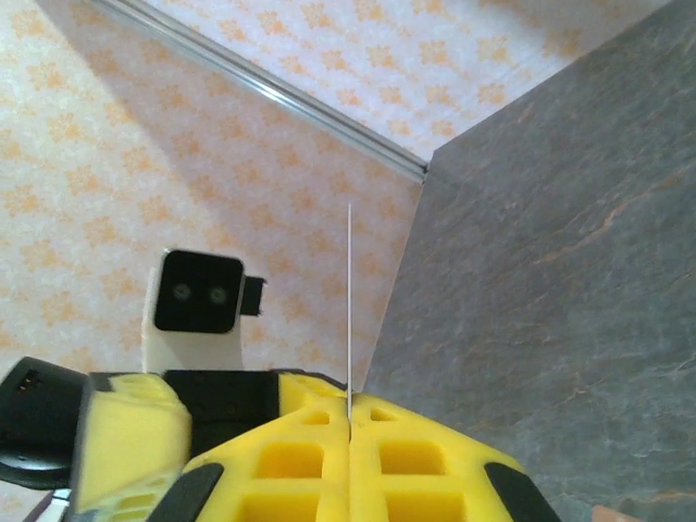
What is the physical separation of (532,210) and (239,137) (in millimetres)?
578

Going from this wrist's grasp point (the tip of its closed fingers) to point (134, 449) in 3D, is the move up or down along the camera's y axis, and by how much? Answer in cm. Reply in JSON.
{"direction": "down", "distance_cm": 2.3}

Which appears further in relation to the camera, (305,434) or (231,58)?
(231,58)

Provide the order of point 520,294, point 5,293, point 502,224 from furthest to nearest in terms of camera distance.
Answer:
point 5,293, point 502,224, point 520,294

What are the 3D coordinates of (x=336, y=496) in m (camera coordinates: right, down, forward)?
(-0.002, 0.031, 0.056)

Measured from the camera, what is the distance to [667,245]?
1.240ft

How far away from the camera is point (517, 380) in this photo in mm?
470

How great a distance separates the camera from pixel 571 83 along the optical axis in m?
0.591

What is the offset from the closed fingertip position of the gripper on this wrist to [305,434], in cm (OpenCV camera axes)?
(-0.8, -0.5, -2.1)

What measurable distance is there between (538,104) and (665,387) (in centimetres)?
45.8

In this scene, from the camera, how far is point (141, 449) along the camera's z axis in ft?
0.414

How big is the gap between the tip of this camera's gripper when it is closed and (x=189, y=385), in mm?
132

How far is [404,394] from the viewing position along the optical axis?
2.164 feet

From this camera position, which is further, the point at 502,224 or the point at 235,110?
the point at 235,110

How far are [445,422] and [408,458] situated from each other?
52.1 centimetres

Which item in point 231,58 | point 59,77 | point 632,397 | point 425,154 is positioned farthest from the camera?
point 425,154

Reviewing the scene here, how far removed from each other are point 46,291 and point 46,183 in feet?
0.600

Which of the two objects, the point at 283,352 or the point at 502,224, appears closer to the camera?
the point at 502,224

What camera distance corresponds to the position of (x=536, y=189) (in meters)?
0.570

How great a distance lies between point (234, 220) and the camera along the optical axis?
825 mm

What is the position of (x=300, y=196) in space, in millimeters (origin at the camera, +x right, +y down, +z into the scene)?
(-108, -127, 887)

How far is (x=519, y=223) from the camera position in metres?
0.575

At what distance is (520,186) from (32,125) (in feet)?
2.617

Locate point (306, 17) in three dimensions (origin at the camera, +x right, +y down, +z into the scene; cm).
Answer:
(-7.7, -39.7, 70.0)

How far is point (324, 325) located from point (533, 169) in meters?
0.491

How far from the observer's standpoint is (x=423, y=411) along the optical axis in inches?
23.50

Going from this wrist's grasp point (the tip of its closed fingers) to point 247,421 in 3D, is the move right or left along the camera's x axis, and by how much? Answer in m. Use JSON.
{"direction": "left", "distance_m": 0.052}
